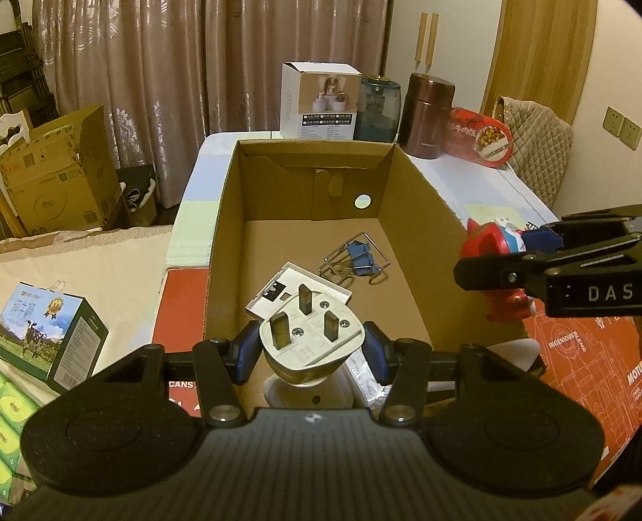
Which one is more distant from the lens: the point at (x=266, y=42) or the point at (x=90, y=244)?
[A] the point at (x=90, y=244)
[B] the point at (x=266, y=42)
B
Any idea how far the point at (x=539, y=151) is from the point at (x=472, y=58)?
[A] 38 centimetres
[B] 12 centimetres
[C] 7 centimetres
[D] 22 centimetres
A
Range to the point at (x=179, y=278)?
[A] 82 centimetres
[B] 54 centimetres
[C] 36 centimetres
C
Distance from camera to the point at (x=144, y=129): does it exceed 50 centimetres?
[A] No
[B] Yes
B
